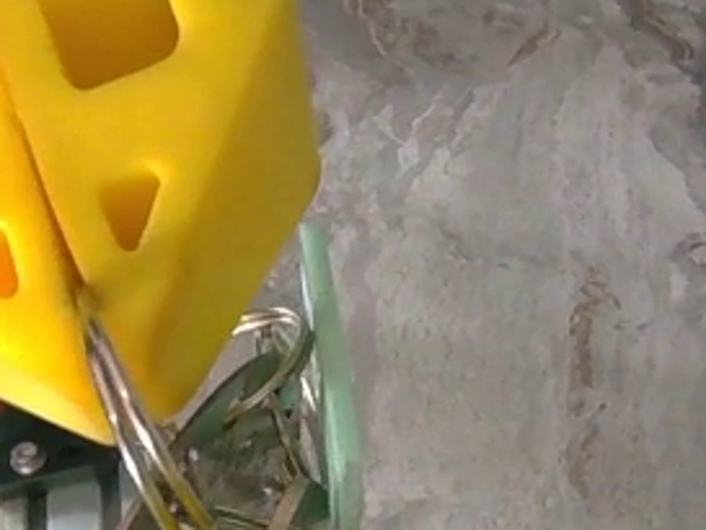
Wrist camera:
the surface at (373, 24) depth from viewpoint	65.0 cm
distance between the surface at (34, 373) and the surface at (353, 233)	43.4 cm
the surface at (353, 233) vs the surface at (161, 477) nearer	the surface at (161, 477)
